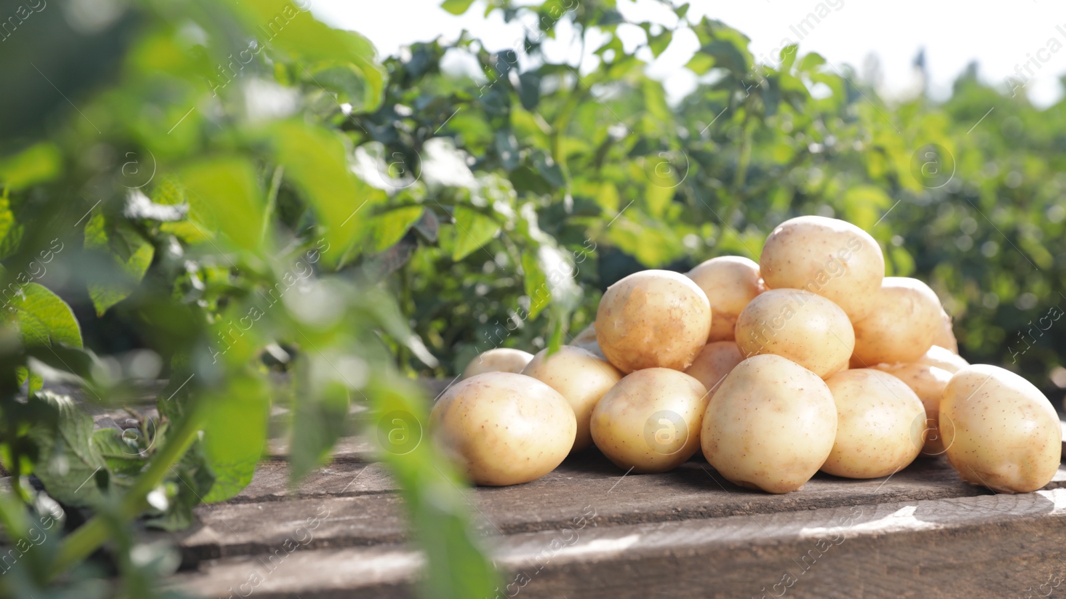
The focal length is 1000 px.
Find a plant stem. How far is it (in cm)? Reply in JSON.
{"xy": [130, 500], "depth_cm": 32.7}
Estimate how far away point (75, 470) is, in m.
0.461
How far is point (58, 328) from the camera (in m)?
0.463
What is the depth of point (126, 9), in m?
0.248
